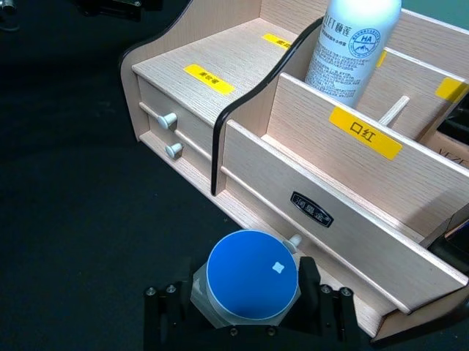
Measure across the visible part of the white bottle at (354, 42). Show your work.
True size ≈ 4.2 cm
Edge pixels: (322, 27), (380, 55)
Apparent size = √((380 − 322)² + (55 − 27)²) = 64 px
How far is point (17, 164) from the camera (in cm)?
27.0
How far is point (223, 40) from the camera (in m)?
0.286
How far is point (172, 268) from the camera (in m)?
0.219
